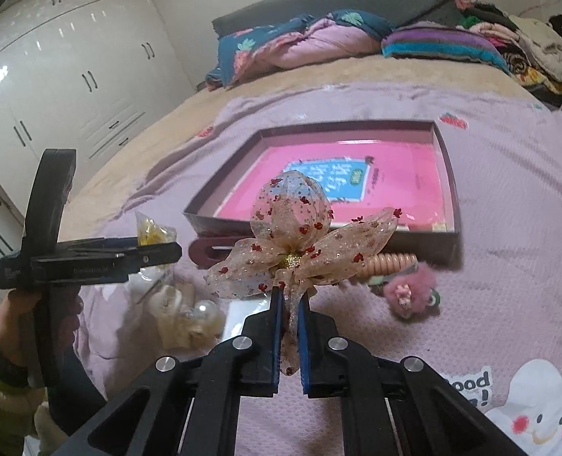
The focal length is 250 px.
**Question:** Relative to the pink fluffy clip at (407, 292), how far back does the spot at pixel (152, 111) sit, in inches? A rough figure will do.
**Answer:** That's about 77 inches.

